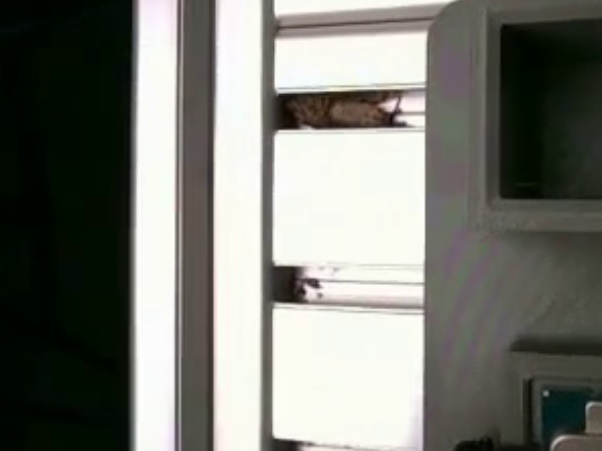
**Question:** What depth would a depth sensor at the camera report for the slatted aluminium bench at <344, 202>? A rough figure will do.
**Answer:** 17 centimetres.

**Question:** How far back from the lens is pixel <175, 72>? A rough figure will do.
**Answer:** 18 centimetres.

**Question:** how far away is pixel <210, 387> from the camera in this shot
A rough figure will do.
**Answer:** 18 centimetres.

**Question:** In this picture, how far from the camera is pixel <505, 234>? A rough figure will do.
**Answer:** 15 centimetres.

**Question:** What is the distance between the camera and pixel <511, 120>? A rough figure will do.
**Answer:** 13 centimetres.

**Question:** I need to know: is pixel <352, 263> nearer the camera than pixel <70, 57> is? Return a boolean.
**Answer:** True

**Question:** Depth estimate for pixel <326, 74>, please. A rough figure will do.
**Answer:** 16 centimetres.

